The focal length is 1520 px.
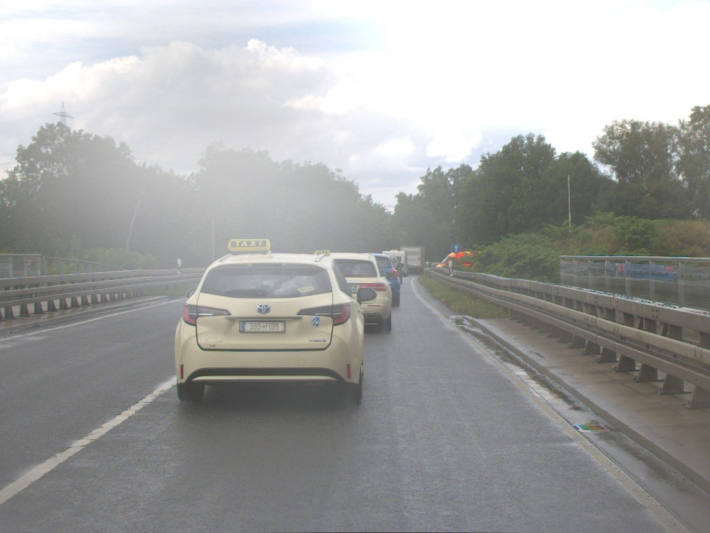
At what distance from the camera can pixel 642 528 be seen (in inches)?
324

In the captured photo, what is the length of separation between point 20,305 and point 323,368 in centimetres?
1744

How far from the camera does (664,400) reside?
14.1 meters

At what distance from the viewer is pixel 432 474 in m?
10.1

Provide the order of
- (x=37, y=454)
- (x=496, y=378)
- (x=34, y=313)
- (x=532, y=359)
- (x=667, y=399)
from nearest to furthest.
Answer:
(x=37, y=454), (x=667, y=399), (x=496, y=378), (x=532, y=359), (x=34, y=313)

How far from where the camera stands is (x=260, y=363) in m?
13.4

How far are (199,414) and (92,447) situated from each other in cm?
228

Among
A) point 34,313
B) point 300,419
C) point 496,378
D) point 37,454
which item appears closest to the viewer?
point 37,454

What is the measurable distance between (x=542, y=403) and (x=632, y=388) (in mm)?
1223

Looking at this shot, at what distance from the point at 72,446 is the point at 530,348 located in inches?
435

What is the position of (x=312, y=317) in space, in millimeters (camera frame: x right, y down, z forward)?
(-376, 449, 13556)

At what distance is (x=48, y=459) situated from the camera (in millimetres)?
10634

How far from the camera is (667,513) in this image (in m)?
8.62

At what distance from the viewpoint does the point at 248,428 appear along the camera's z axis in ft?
42.3

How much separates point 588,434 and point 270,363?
2.88 meters

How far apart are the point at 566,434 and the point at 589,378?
456 centimetres

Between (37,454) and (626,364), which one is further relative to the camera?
(626,364)

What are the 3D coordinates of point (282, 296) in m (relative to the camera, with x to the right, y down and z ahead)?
(-0.65, 0.27, 13.53)

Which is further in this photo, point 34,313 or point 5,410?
point 34,313

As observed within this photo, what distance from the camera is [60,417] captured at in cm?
1348

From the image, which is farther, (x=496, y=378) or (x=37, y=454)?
(x=496, y=378)

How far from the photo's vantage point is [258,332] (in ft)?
44.3

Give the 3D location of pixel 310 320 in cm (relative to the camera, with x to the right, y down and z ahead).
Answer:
(-39, 48, 1347)
